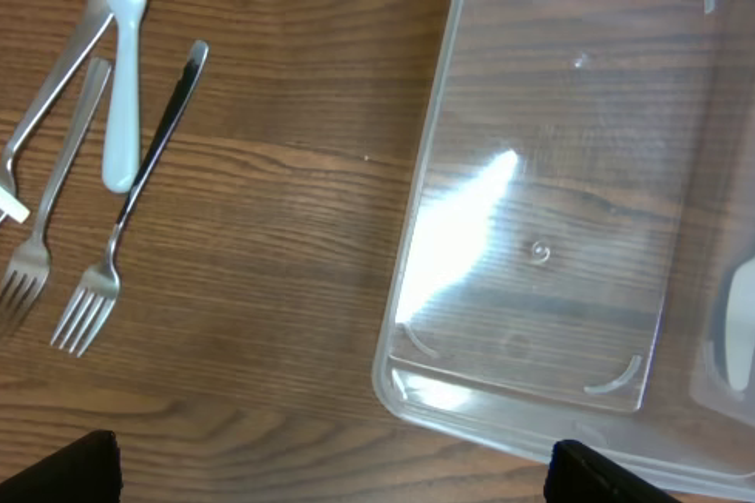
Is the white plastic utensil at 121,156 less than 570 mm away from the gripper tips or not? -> Yep.
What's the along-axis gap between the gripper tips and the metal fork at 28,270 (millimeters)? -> 201
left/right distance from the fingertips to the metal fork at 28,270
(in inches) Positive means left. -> 7.3
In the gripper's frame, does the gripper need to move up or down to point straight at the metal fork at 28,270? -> down
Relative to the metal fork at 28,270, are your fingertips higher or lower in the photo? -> Lower.
